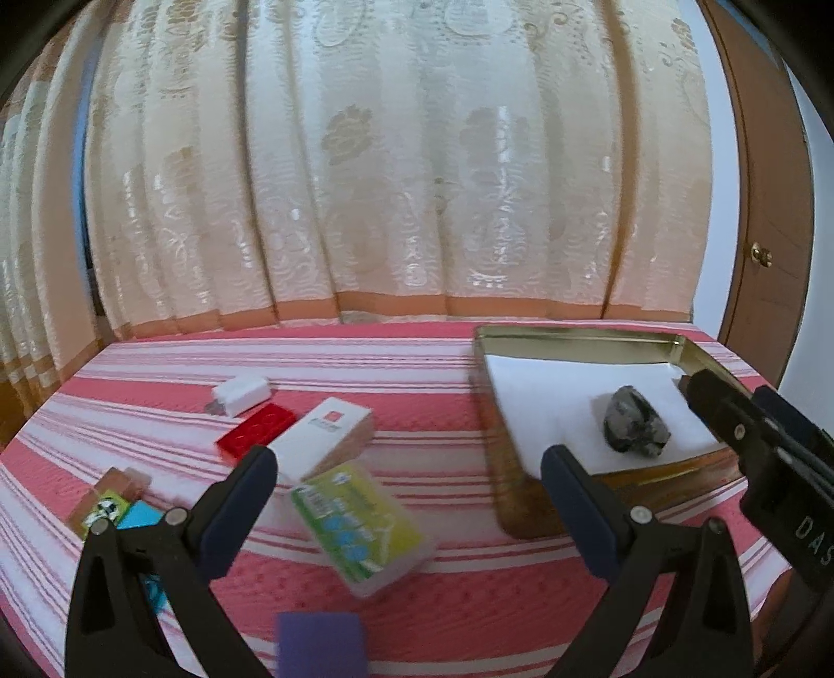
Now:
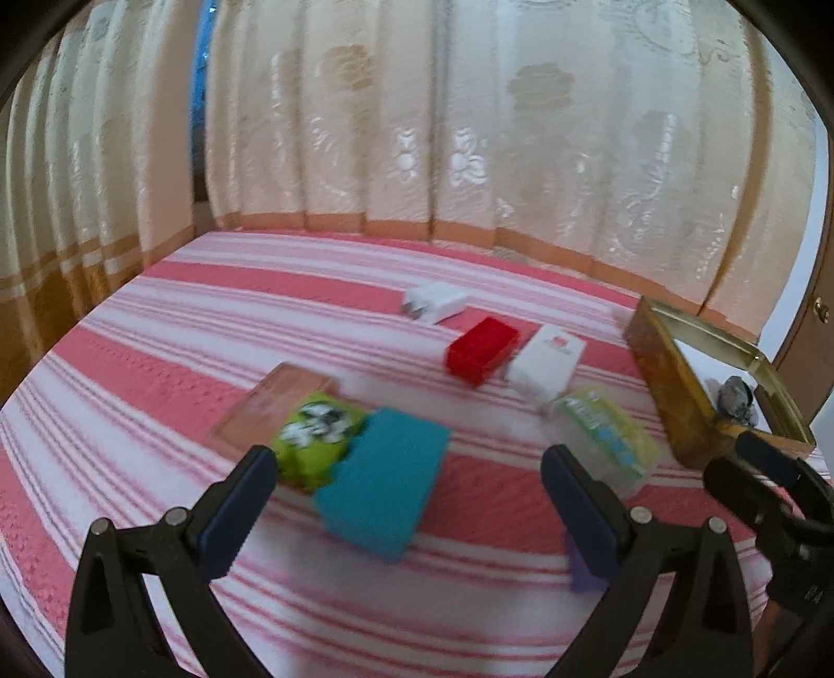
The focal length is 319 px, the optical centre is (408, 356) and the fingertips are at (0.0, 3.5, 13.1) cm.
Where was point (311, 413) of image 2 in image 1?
[102, 506]
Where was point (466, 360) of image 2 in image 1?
[236, 452]
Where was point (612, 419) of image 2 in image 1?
[354, 504]
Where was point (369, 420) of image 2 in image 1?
[128, 513]
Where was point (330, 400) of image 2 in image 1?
[113, 495]
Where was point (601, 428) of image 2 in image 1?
[332, 518]
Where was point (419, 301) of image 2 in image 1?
[219, 398]
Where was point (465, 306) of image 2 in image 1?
[274, 391]
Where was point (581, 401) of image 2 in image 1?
[318, 486]
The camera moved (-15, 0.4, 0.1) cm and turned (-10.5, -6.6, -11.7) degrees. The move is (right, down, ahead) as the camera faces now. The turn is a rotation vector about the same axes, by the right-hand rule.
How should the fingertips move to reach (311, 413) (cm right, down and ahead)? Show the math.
Same point in image 1: (102, 506)
Lens distortion: too large to triangulate
Depth: about 14.7 cm
Right of the camera: about -4.6 cm
Down from the camera: about 2.8 cm
From the fingertips = (right, down, depth) - fingertips = (-4.6, 2.8, 14.7) - (0.0, 3.5, 13.1) = (-4.6, -0.7, 1.6) cm
Between the fingers? no
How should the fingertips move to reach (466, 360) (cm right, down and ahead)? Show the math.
Same point in image 1: (236, 452)
Lens distortion: too large to triangulate
Depth: about 20.9 cm
Right of the camera = (x - centre x) * depth / focal length = (466 - 408) * 20.9 / 319 = 3.8 cm
Down from the camera = (y - centre y) * depth / focal length = (360 - 356) * 20.9 / 319 = 0.3 cm
From the fingertips = (right, down, depth) - fingertips = (3.8, 0.3, 20.9) - (0.0, 3.5, 13.1) = (3.8, -3.2, 7.8) cm
Between the fingers? no
